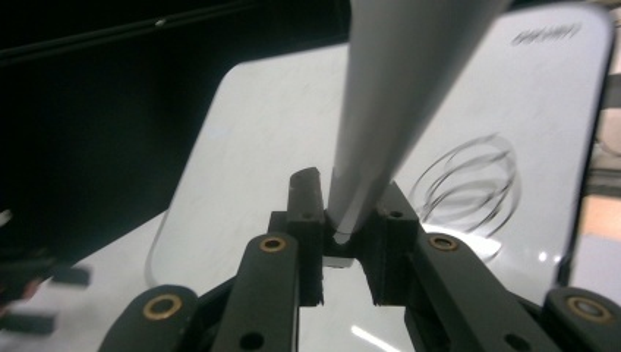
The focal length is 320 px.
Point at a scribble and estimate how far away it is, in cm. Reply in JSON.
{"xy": [465, 194], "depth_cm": 18.2}
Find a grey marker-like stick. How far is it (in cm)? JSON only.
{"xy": [416, 37], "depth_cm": 3.2}
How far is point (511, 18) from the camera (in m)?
0.199
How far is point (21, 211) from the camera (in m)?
0.549
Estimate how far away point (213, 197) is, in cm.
35.2
